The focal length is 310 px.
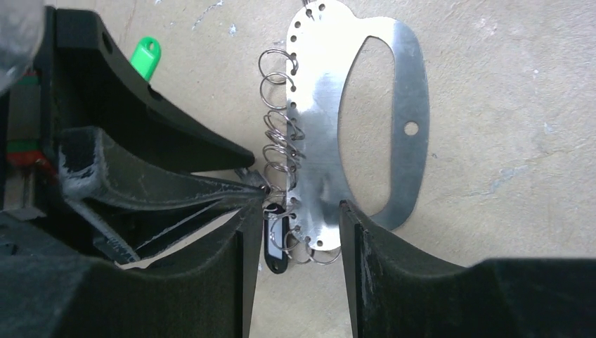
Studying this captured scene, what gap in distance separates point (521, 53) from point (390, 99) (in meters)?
0.065

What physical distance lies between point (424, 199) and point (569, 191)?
0.066 metres

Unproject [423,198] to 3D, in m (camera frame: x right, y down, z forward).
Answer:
(0.068, 0.014, 0.172)

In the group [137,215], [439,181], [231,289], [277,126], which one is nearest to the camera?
[231,289]

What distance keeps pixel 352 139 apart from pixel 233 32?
10.9cm

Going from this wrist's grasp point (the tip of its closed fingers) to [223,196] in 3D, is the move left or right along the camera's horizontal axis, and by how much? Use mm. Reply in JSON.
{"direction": "left", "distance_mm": 41}

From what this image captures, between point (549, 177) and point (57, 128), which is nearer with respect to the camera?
point (57, 128)

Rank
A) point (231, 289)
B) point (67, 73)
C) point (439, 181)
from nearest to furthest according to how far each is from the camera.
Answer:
point (231, 289), point (67, 73), point (439, 181)

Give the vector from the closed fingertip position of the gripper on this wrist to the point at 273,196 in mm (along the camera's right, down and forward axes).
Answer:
(-19, 0, 57)

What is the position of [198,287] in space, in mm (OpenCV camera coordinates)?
(-20, 22, 58)

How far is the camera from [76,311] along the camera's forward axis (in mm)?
32

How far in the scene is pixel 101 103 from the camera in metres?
0.121

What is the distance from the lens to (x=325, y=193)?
7.62 inches

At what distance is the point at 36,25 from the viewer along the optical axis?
0.093 metres

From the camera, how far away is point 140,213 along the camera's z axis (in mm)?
143

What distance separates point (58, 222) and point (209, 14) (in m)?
0.164

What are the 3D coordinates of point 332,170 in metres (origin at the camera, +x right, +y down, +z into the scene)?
(0.018, -0.003, 0.190)

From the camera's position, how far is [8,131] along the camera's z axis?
0.275 feet

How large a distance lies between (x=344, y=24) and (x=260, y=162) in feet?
0.328

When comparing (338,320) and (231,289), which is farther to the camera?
(338,320)

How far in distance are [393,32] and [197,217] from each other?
0.150m

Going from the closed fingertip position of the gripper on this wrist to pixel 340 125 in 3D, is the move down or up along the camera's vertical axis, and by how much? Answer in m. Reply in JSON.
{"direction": "up", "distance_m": 0.044}

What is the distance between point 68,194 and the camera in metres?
0.084

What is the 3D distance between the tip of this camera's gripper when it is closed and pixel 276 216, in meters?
0.057

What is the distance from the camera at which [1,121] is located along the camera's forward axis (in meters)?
0.084

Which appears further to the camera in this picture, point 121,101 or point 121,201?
point 121,101

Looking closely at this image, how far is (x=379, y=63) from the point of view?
17.3 cm
